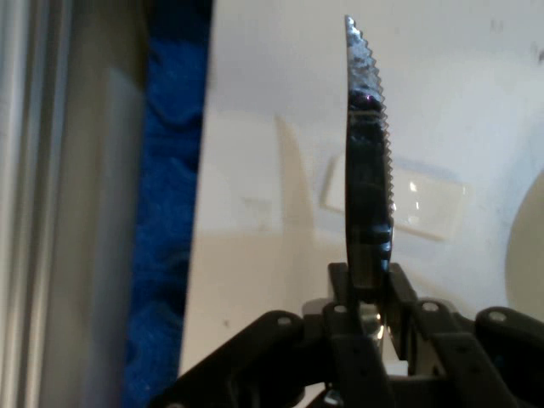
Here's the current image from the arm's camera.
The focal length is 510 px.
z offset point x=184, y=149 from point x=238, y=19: 0.229 meters.
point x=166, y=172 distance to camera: 0.541 meters.
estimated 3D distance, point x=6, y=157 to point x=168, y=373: 0.302 meters.
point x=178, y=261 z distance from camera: 0.546 meters.
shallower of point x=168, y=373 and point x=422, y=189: Point x=422, y=189.
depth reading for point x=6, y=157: 0.340 meters.
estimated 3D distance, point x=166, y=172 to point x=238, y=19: 0.257 meters.
